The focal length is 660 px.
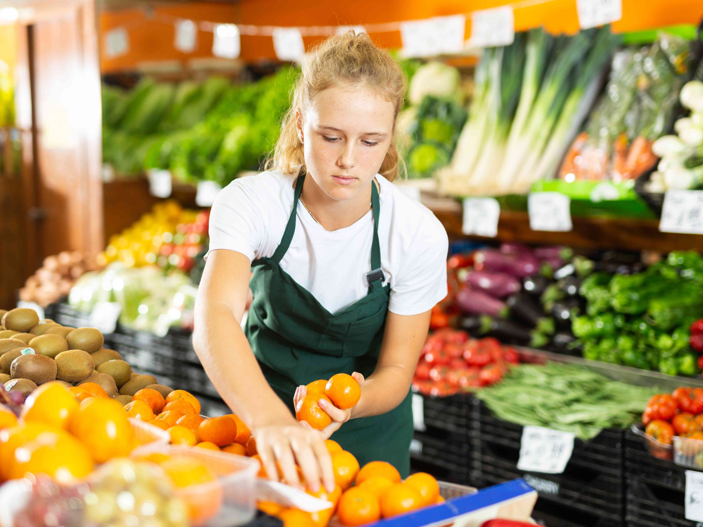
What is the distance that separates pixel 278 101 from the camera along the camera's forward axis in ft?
13.5

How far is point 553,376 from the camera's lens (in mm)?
2726

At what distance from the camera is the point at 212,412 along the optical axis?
3508mm

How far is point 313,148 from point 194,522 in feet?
3.00

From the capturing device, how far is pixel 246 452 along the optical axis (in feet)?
4.41

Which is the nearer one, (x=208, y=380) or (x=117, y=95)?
(x=208, y=380)

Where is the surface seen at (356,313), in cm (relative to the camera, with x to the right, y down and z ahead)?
(2, 14, 188)

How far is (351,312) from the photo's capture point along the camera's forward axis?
1.87 meters

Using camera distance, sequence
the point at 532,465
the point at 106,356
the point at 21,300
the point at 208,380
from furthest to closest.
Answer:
the point at 21,300
the point at 208,380
the point at 532,465
the point at 106,356

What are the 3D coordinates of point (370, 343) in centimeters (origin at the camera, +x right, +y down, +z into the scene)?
(6, 25, 204)

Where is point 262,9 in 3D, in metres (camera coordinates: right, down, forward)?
(-0.69, -1.98, 5.17)

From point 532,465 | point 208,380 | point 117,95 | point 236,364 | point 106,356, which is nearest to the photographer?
point 236,364

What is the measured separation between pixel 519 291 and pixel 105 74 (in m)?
4.07

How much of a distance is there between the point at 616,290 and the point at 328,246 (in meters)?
1.47

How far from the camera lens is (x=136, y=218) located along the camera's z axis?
479cm

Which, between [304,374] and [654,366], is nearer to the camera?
[304,374]

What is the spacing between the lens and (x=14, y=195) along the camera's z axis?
16.3ft

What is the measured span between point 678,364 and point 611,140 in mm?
1048

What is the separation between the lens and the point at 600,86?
3228 millimetres

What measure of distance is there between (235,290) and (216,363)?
0.73 feet

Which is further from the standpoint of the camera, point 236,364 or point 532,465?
point 532,465

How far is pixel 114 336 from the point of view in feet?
13.1

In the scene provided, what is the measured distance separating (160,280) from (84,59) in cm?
161
